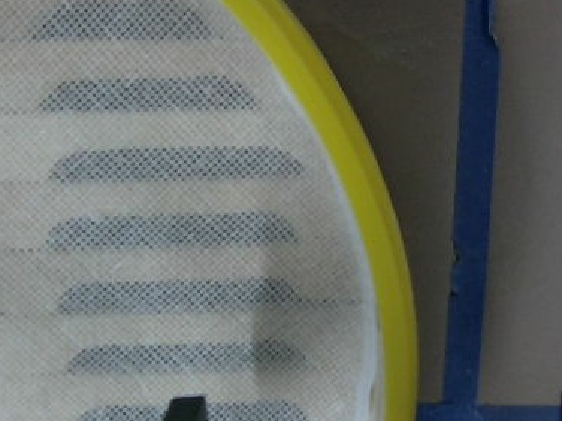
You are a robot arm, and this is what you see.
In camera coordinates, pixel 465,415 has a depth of 0.194 meters.
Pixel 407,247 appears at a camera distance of 0.183 meters.
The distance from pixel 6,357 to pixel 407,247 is 0.102 meters.
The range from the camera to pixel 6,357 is 0.170 meters.
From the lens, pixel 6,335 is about 0.169 meters away.
